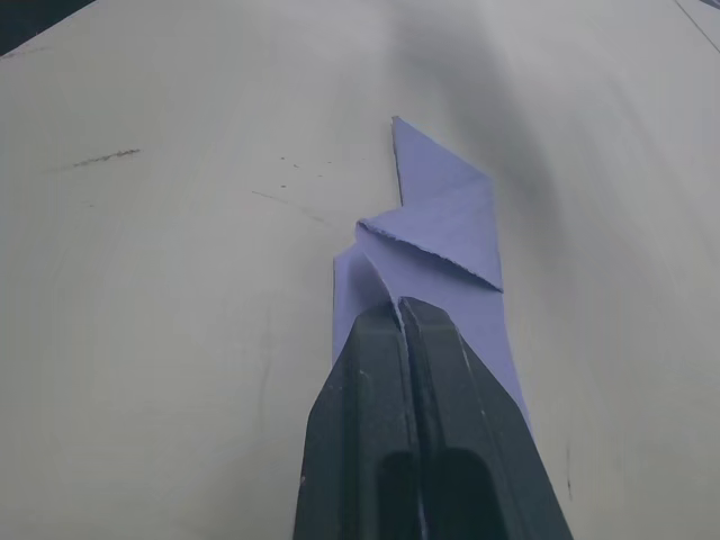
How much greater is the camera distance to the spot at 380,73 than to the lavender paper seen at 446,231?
46 millimetres
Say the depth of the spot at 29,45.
127 millimetres
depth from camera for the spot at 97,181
107 millimetres
